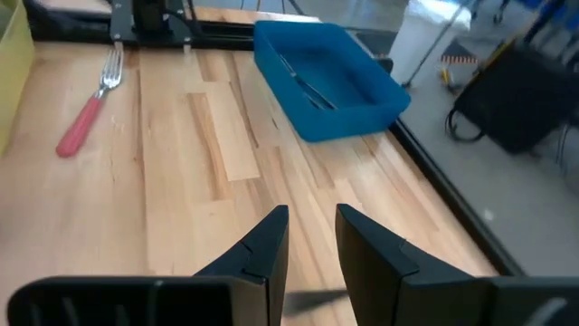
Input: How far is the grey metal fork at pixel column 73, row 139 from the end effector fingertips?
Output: Approximately 35.1 cm.
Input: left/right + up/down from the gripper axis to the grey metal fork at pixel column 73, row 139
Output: Left by 26.0 cm / down by 3.7 cm.
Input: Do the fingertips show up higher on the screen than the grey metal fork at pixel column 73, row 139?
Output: No.
